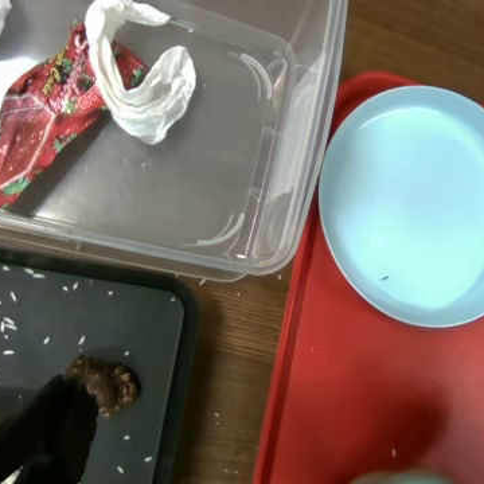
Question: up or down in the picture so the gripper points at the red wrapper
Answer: up

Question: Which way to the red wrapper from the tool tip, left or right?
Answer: left

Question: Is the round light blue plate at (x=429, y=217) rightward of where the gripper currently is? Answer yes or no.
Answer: Yes

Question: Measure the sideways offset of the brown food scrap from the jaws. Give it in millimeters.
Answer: 118 to the left

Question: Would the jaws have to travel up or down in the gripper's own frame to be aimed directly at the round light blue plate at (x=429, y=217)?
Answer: down

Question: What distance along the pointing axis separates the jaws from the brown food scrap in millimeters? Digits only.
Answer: 131

